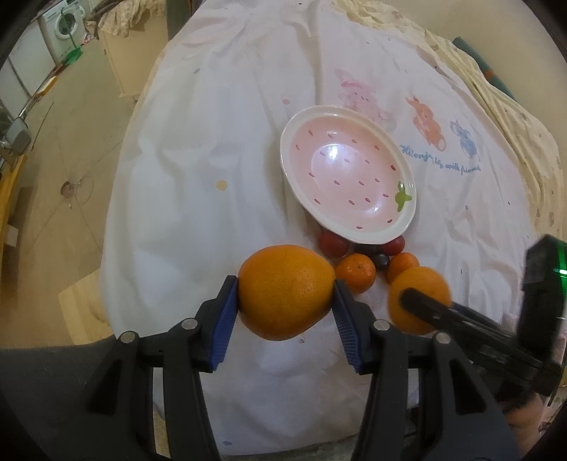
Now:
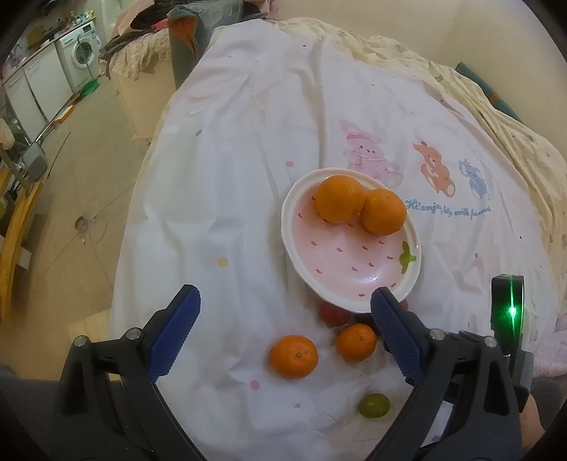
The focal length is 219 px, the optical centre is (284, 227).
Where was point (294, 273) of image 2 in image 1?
[293, 200]
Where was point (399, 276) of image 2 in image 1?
[395, 213]
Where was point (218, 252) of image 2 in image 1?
[217, 176]
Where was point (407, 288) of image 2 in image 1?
[404, 224]
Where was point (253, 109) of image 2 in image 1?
[250, 53]
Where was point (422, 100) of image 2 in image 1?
[417, 63]
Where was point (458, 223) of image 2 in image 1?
[449, 175]
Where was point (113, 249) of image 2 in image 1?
[100, 209]
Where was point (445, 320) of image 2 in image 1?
[440, 262]
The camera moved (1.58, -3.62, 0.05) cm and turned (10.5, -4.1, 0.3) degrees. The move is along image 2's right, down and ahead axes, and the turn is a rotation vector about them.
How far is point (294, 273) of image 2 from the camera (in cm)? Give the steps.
In image 1: (293, 200)
Lens distortion: small
Without the rotation = (293, 200) rotated by (-10.5, 4.1, -0.3) degrees = (309, 240)
Shift in y = 240 - 273 = -33 px
Pixels from centre = 240 - 227 = 13 px
Depth = (focal length × move down - pixels from centre × move ahead) / shift = (219 × (-3.62) - 13 × 0.05) / (-33) = (-792.78 - 0.65) / (-33) = -793.43 / (-33) = 24.0 cm
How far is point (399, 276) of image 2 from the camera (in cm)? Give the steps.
In image 1: (395, 213)
Lens distortion: too large to triangulate
Depth ≈ 25.0 cm
